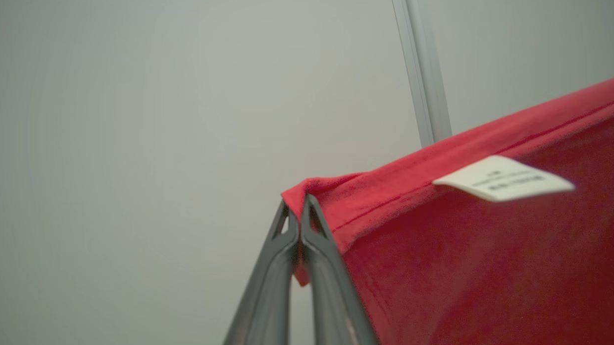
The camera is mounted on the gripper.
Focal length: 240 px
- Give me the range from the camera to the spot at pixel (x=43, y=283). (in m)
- 0.359 m.
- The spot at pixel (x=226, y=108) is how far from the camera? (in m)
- 0.411 m.
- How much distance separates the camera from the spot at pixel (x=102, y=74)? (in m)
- 0.378 m.
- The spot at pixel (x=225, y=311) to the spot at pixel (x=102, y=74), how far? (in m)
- 0.440 m.
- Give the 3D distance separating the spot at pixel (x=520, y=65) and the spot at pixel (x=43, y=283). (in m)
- 0.961 m.
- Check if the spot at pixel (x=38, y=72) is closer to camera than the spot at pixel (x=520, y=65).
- Yep.
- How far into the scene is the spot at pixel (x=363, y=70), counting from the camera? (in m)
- 0.446 m.
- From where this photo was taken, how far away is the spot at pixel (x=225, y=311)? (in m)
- 0.403 m.
